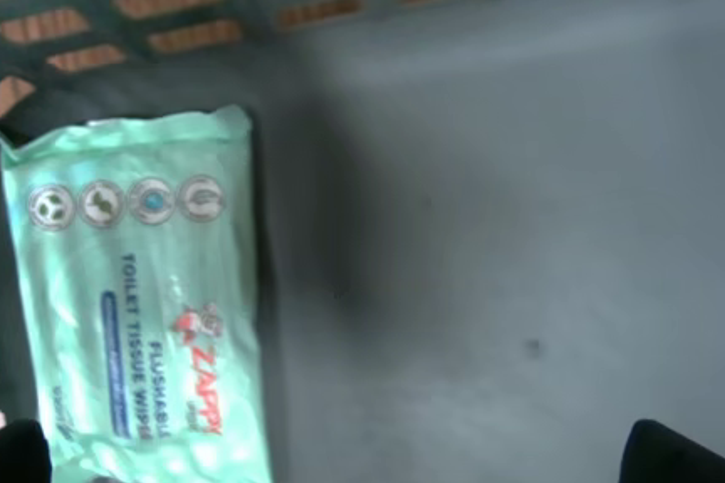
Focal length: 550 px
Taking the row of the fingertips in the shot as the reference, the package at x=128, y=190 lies above it.
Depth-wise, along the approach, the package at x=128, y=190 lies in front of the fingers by 9 cm.
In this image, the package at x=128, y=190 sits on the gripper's left.
